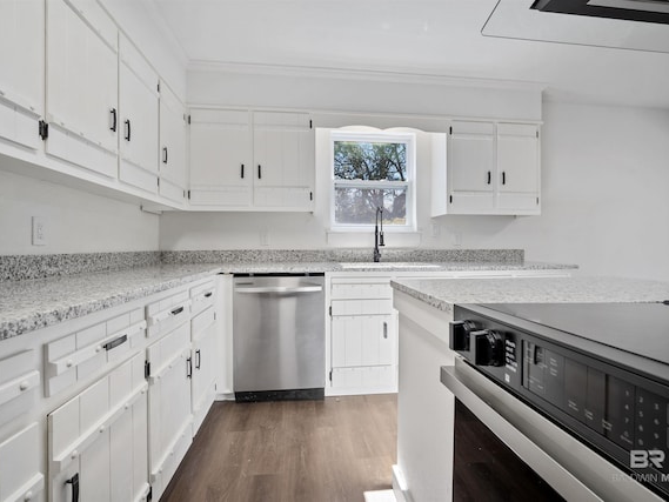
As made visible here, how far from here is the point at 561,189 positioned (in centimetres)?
359

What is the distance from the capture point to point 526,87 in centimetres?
309

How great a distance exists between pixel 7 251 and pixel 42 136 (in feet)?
1.74

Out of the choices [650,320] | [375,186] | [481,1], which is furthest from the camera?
[375,186]

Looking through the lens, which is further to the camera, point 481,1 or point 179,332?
point 481,1

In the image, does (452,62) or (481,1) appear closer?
(481,1)

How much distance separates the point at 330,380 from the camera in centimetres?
252

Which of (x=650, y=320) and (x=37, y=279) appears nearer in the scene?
(x=650, y=320)

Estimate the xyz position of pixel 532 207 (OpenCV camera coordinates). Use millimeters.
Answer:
(1802, -397, 3130)

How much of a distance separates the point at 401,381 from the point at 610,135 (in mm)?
3885

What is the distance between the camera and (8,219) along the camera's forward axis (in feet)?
4.51

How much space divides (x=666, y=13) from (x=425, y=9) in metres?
1.33

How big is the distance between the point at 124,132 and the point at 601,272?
442 cm

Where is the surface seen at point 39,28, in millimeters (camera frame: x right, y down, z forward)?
(-989, -745, 1142)

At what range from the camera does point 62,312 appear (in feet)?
2.64

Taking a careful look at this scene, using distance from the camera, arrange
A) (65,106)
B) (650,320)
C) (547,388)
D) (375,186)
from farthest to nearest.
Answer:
(375,186) > (65,106) > (650,320) > (547,388)

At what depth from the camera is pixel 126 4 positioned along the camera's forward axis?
1741 mm

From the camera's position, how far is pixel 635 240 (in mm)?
3696

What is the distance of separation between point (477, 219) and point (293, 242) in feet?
6.02

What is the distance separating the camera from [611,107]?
3652 millimetres

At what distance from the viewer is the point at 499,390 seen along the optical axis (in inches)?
26.0

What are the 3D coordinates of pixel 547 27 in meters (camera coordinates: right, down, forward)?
(0.84, -0.88, 1.35)

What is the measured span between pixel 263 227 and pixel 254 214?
0.14 m
